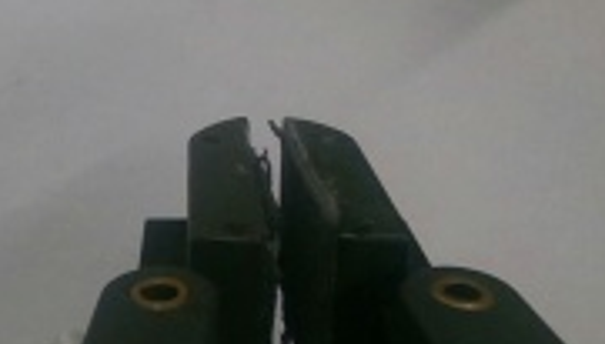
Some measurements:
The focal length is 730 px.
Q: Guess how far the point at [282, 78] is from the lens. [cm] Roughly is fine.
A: 16 centimetres.
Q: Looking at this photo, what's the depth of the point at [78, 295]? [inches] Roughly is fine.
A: 5 inches.
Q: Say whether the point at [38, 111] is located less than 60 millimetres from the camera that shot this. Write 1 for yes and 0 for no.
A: 0
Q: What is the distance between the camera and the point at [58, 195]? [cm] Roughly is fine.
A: 13 centimetres.
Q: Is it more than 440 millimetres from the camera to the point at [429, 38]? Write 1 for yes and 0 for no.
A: 0
